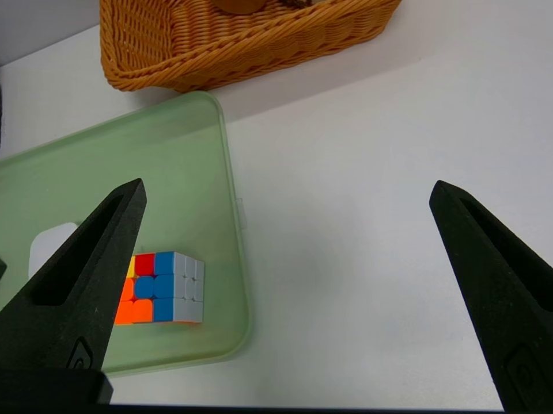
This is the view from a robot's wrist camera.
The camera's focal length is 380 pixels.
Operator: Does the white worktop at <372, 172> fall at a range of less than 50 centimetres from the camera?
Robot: yes
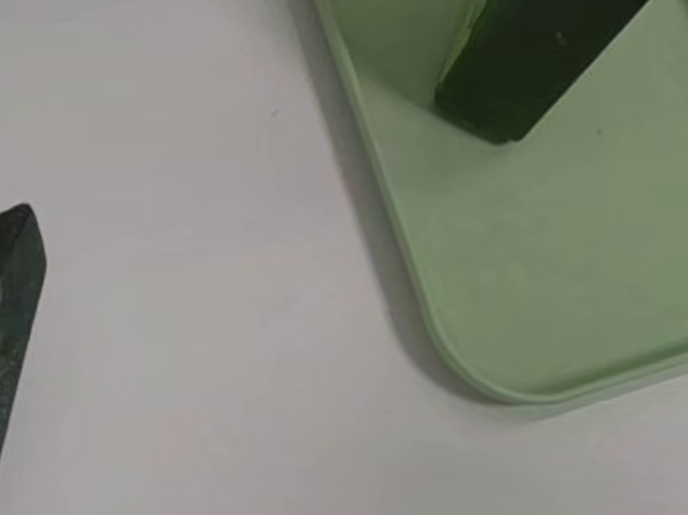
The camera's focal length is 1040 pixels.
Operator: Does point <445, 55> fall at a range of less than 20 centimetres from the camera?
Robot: no
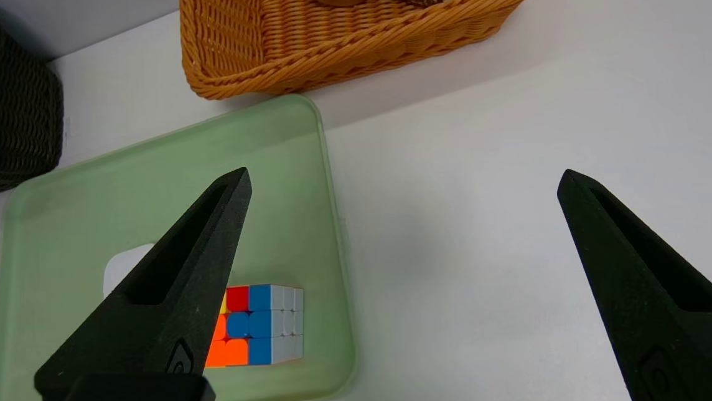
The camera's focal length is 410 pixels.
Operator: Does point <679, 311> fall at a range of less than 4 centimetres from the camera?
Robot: no
